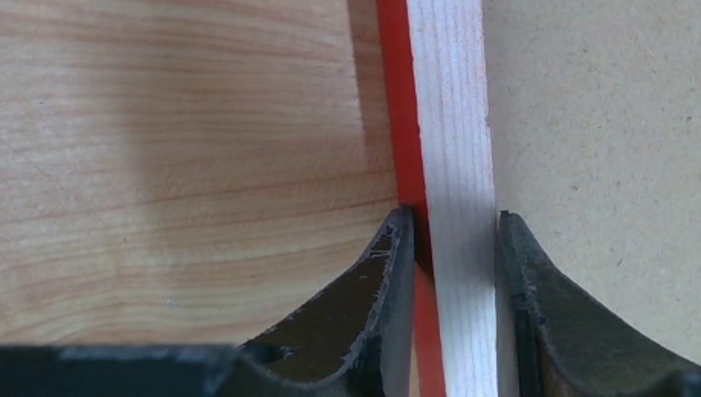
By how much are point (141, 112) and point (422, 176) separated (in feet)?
0.18

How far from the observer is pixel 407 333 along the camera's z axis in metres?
0.13

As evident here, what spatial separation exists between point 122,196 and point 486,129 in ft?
0.24

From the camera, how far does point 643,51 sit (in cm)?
15.2

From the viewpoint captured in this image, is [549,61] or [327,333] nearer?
[327,333]

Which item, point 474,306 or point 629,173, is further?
point 629,173

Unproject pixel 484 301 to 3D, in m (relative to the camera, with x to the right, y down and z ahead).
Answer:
(0.029, 0.022, 0.142)

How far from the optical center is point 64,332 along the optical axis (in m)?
0.15

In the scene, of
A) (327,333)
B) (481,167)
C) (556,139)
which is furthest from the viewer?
(556,139)

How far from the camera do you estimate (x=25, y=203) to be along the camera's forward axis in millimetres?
136

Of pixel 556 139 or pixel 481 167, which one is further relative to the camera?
pixel 556 139

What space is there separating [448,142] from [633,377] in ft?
0.24

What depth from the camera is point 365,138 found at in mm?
149

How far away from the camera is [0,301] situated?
0.14 metres

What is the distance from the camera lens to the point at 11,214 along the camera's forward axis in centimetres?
13.6

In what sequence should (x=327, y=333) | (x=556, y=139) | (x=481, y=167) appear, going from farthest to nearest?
(x=556, y=139)
(x=481, y=167)
(x=327, y=333)

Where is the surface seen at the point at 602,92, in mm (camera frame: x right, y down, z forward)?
(62, -26, 153)

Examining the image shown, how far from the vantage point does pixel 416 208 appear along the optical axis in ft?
0.46

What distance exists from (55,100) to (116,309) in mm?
44

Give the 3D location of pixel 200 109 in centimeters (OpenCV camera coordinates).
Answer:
(-2.9, -1.8, 13.9)

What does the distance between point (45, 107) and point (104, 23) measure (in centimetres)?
1.9

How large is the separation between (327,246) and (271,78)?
0.04 m

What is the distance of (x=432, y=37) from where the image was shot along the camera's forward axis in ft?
0.40
